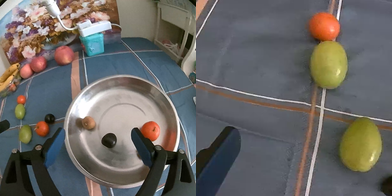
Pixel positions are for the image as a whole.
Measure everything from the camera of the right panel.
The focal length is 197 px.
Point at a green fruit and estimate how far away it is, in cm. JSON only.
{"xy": [360, 144], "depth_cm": 16.3}
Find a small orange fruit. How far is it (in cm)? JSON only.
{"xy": [324, 26], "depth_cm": 22.4}
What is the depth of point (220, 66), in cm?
22.9
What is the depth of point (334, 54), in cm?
19.9
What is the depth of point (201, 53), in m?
0.237
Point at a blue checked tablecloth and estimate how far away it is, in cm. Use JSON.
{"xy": [240, 50], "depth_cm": 23.8}
